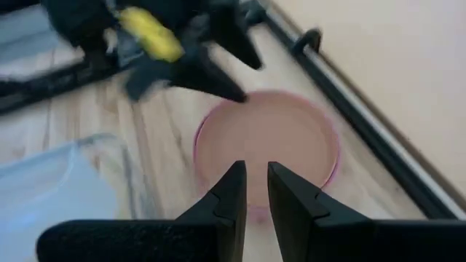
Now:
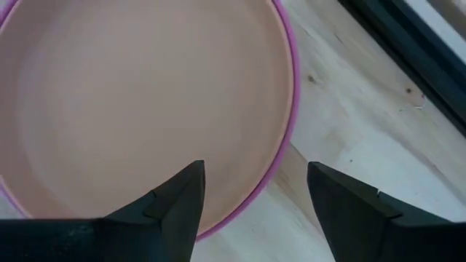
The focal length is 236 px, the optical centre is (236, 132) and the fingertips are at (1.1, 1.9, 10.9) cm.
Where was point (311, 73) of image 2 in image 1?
[345, 170]
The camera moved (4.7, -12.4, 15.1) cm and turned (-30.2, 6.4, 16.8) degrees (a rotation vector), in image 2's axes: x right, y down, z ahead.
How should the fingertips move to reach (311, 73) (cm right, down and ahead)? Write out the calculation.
In image 1: (345, 170)
Lens distortion: small
Corrected for the turn = (345, 170) rotated by (30.2, -6.4, -16.8) degrees = (310, 12)
Shift in y = 12 - 73 = -61 px
Pixels from centre = 12 - 132 = -120 px
Depth = (focal length * move down - pixels from centre * move ahead) / shift = (236 * (-12.4) - (-120) * 15.1) / (-61) = (-2926.4 - (-1812)) / (-61) = -1114.4 / (-61) = 18.3 cm
Right of the camera = (x - centre x) * depth / focal length = (311 - 236) * 18.3 / 236 = 5.8 cm
Down from the camera = (y - centre y) * depth / focal length = (73 - 132) * 18.3 / 236 = -4.6 cm
From the fingertips = (right, down, depth) - fingertips = (5.8, -4.6, 18.3) - (1.1, 1.9, 10.9) = (4.7, -6.5, 7.4) cm
Between the fingers? no
